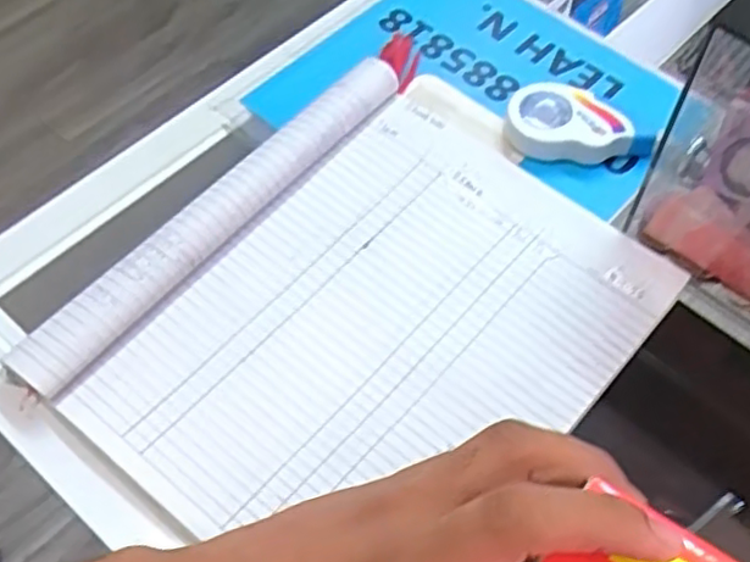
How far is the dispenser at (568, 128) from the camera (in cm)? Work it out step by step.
Endpoints: (503, 121), (634, 130)
Real span ~ 7.4 cm
Apparent span = sqrt((634 - 503)**2 + (130 - 121)**2) = 131 px
Focal length ~ 760 px
Depth = focal length * real span / apparent span = 760 * 7.4 / 131 = 42.9 cm
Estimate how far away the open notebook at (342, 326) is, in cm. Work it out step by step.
Endpoints: (152, 502), (541, 180)
Real span ~ 24.2 cm
Apparent span = sqrt((541 - 152)**2 + (502 - 180)**2) = 505 px
Depth = focal length * real span / apparent span = 760 * 24.2 / 505 = 36.4 cm
